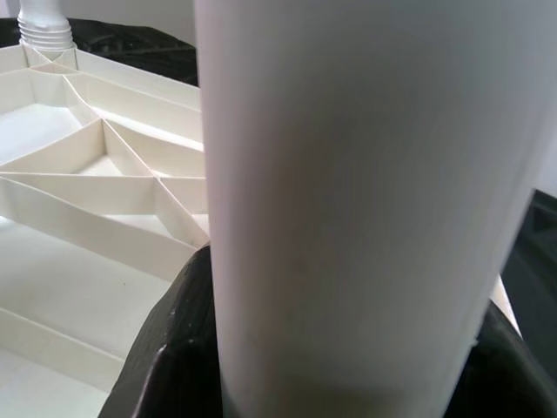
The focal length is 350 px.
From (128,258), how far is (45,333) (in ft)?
0.193

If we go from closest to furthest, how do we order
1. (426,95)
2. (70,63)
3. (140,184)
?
(426,95) → (140,184) → (70,63)

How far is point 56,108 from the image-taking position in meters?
0.310

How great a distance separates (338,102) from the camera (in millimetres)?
42

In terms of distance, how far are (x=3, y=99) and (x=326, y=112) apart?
350mm

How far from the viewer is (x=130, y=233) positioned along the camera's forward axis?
198 mm

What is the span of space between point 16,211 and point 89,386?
115mm

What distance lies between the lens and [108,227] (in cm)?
19.7

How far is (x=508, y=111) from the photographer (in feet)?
0.141

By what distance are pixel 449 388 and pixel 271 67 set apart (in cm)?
6.1

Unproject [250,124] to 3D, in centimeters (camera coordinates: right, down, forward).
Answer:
(-0.4, -1.1, 4.6)

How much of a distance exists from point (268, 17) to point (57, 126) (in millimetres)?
312

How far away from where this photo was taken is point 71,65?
365 mm

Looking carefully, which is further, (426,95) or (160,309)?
(160,309)

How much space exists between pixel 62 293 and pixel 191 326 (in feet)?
0.477

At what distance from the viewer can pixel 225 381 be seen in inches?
2.34

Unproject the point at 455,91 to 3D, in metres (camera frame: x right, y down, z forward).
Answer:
(0.020, -0.013, 0.041)

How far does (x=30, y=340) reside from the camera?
0.144 m

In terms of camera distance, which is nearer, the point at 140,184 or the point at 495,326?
the point at 495,326

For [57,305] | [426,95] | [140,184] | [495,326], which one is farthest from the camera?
[140,184]

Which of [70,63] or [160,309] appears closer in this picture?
[160,309]

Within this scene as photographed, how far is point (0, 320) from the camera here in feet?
0.471

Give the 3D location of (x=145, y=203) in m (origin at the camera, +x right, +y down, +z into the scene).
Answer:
(-0.092, -0.001, 0.244)
